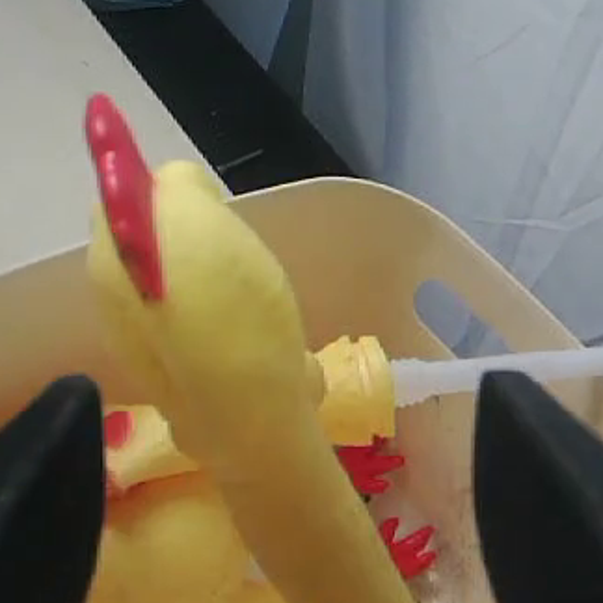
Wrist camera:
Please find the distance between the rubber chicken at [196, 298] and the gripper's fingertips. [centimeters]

The gap is 3.7 centimeters.

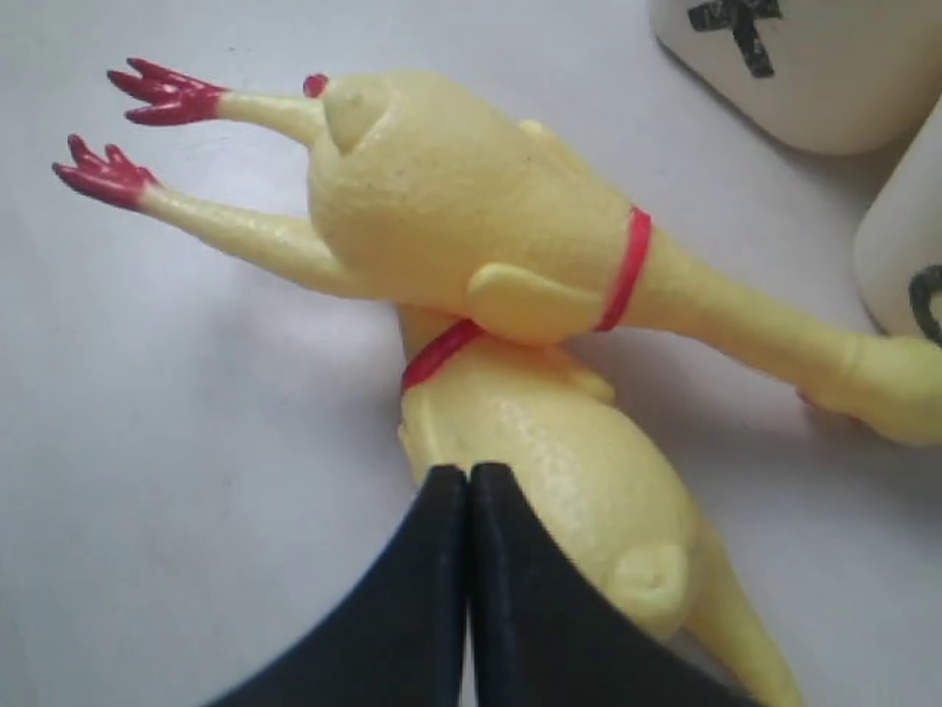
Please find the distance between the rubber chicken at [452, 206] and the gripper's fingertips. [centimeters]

The gap is 13.2 centimeters.

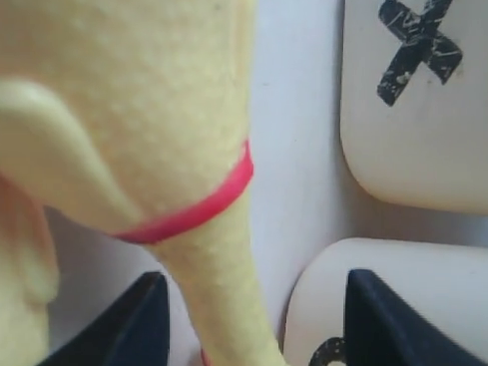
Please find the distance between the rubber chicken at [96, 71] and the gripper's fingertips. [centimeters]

The gap is 6.6 centimeters.

